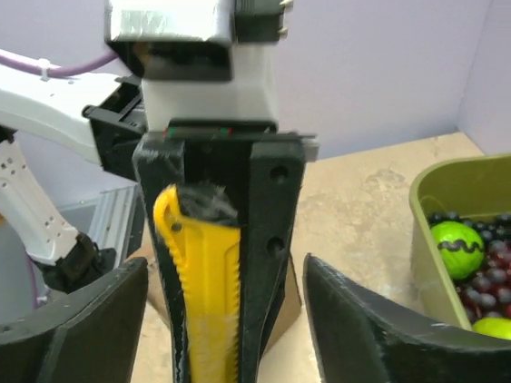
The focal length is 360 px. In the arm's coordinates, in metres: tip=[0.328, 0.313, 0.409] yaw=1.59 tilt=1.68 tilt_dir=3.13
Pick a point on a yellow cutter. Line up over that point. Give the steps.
Yellow cutter: pixel (203, 247)
Spot straight below the gripper: (224, 263)
Offset right in the image ≈ -0.005 m
Offset up in the image ≈ -0.003 m
Image right, in the arm's axes = (cos(yaw), sin(yaw)) = (cos(1.59), sin(1.59)) = (-0.019, 1.000)
Image up, in the arm's axes = (-sin(yaw), cos(yaw)) = (-1.000, -0.019)
Move = offset right × image right + offset up × image up = -0.005 × (-0.019, 1.000) + (-0.003) × (-1.000, -0.019) = (0.003, -0.005) m
Goal = tip + move = (0.328, 0.313) + (0.003, -0.005) = (0.331, 0.308) m
Length of the move = √(0.003² + (-0.005)²) = 0.006 m
Lined up before the move (within 0.02 m)? 0.006 < 0.02, so yes
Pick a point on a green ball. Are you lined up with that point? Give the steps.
Green ball: pixel (459, 242)
Spot straight below the gripper: (224, 263)
Offset right in the image ≈ 0.247 m
Offset up in the image ≈ 0.209 m
Image right, in the arm's axes = (cos(yaw), sin(yaw)) = (cos(1.59), sin(1.59)) = (-0.019, 1.000)
Image up, in the arm's axes = (-sin(yaw), cos(yaw)) = (-1.000, -0.019)
Move = offset right × image right + offset up × image up = 0.247 × (-0.019, 1.000) + 0.209 × (-1.000, -0.019) = (-0.214, 0.243) m
Goal = tip + move = (0.328, 0.313) + (-0.214, 0.243) = (0.114, 0.556) m
Length of the move = √((-0.214)² + 0.243²) = 0.324 m
Lined up (within 0.02 m)? 0.324 ≥ 0.02, so no
